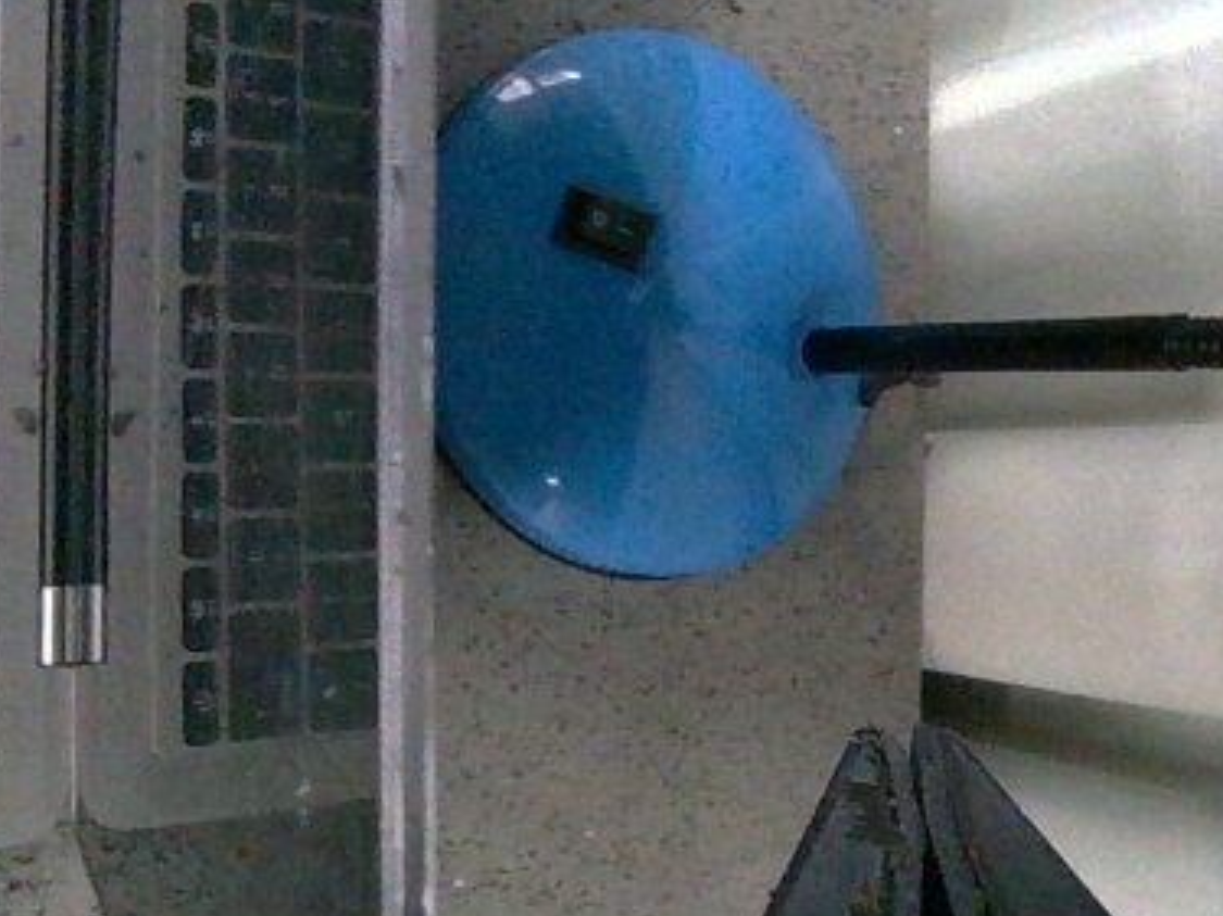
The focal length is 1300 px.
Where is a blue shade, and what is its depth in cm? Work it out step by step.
Location: (637, 415)
Opposite edges: (657, 34), (657, 575)
Span in pixels = 575 - 34 = 541 px
Real span ≈ 13.8 cm
Distance from the camera = focal length * real span / span in pixels = 1300 * 13.8 / 541 = 33.2 cm
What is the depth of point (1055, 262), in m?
0.380
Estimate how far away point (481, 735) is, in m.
0.311
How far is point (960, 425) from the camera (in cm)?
41.1
